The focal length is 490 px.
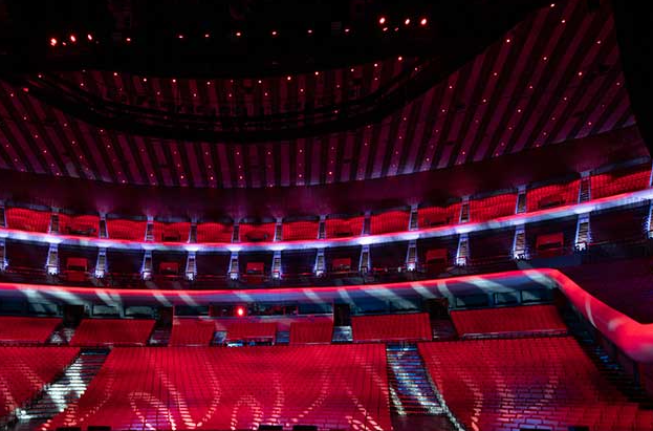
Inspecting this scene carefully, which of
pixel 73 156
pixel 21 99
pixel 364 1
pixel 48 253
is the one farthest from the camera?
pixel 48 253

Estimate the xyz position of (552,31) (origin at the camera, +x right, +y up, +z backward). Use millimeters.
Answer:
(6319, 5212, -15724)

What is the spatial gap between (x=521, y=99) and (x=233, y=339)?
16297 millimetres

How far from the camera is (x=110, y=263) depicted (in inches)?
1044

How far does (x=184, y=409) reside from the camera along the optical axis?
1445 centimetres

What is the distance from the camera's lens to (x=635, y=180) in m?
23.3

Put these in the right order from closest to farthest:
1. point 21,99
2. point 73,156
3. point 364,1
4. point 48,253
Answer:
point 364,1 < point 21,99 < point 73,156 < point 48,253

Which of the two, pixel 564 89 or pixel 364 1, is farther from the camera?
pixel 564 89

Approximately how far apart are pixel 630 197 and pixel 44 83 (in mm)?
22992

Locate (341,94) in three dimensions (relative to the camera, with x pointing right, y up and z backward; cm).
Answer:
(39, 417, -1777)

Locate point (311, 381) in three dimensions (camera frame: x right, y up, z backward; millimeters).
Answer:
(-584, -5891, -17334)

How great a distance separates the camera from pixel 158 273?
88.7 feet

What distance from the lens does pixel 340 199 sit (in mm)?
26640

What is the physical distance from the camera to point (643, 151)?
73.9 ft

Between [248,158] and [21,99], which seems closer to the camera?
[21,99]

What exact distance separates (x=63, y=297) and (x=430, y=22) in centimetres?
2101

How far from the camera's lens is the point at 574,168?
2429 cm

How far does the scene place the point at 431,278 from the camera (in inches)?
951

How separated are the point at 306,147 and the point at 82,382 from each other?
13.2 metres

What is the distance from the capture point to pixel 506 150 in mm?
23188

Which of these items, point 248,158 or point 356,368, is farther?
point 248,158

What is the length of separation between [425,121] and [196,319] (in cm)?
1548

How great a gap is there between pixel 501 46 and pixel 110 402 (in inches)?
646
